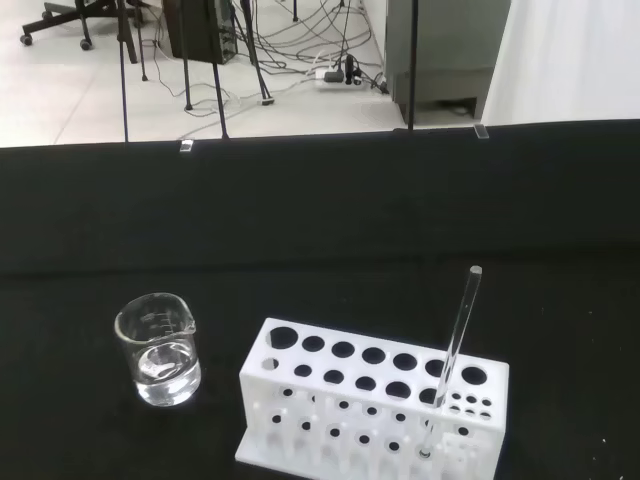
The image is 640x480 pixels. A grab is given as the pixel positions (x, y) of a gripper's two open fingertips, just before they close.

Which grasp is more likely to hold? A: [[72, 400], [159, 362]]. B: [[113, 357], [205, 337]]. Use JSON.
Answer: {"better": "B", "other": "finger_hits_object"}

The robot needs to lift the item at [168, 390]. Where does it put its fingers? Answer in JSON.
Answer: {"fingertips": [[109, 350], [201, 321]]}

